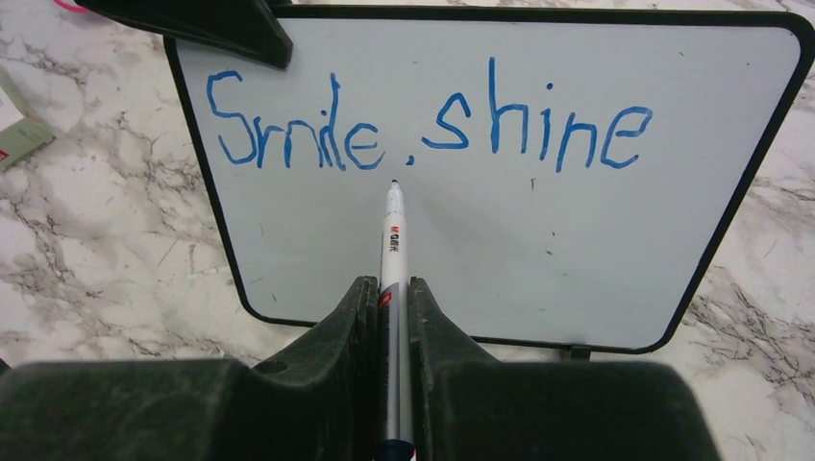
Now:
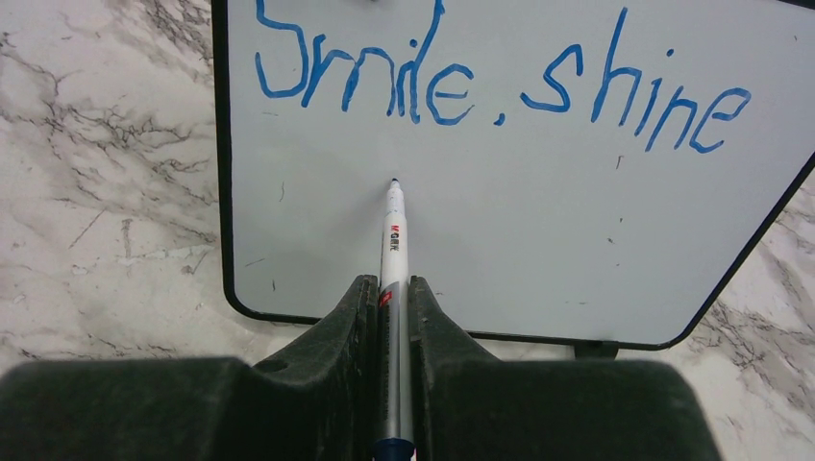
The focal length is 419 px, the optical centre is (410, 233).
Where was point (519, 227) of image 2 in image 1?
[456, 245]
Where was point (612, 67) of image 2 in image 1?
[497, 106]
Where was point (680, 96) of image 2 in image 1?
[575, 121]
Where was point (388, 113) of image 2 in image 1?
[320, 166]
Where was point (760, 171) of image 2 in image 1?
[693, 180]
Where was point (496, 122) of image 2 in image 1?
[408, 163]
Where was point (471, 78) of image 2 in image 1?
[376, 131]
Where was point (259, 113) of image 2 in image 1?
[231, 176]
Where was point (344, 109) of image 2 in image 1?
[288, 166]
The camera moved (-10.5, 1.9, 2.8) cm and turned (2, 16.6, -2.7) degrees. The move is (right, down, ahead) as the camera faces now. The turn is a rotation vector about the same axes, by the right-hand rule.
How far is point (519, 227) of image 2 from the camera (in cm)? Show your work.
Same point in image 1: (456, 245)
Lens distortion: small
With the camera's turn undone = (456, 245) rotated by (-2, -16.6, 2.7) degrees = (333, 259)
Parallax in x = 333 − 519 = -186 px
Pixels from centre = 333 − 410 = -77 px
Depth = (focal length × move right − pixels from centre × move ahead) / parallax = (419 × (-10.5) − (-77) × 2.8) / (-186) = (-4399.5 − (-215.6)) / (-186) = -4183.9 / (-186) = 22.5 cm
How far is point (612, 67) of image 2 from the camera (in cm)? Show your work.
Same point in image 1: (497, 106)
Lens distortion: small
With the camera's turn undone = (497, 106) rotated by (-2, -16.6, 2.7) degrees = (379, 125)
Parallax in x = 379 − 612 = -233 px
Pixels from centre = 379 − 410 = -31 px
Depth = (focal length × move right − pixels from centre × move ahead) / parallax = (419 × (-10.5) − (-31) × 2.8) / (-233) = (-4399.5 − (-86.8)) / (-233) = -4312.7 / (-233) = 18.5 cm
